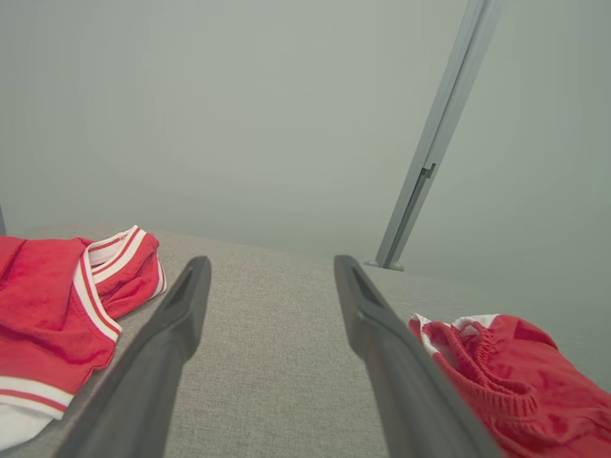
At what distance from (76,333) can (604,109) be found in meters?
1.02

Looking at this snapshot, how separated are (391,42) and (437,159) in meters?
0.27

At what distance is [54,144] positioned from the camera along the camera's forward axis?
0.62 m

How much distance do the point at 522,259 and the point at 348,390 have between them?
810 mm

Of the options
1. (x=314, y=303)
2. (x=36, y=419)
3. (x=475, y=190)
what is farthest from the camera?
(x=475, y=190)

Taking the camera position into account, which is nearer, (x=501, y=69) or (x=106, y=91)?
(x=106, y=91)

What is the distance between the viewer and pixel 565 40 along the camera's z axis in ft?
2.12

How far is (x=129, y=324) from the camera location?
266mm

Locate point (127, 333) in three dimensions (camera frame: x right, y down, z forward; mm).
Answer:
(-151, 90, 258)

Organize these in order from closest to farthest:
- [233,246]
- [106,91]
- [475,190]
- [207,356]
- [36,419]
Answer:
[36,419]
[207,356]
[233,246]
[106,91]
[475,190]

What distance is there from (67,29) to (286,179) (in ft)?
1.71

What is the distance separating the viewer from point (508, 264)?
0.87 metres

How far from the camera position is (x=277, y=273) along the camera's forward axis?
0.41m

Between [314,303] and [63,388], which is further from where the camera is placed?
[314,303]

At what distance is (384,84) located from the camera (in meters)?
0.65

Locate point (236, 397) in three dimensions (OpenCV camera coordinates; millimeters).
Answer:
(-51, 125, 231)

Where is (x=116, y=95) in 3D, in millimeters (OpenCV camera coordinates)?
(-382, -271, 600)

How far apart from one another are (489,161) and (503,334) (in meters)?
0.56

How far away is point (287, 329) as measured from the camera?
30.8 centimetres

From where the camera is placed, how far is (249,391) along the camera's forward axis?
238 mm

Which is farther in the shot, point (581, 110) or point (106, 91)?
point (581, 110)

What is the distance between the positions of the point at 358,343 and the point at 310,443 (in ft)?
0.58

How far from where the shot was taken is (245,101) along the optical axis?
637 millimetres
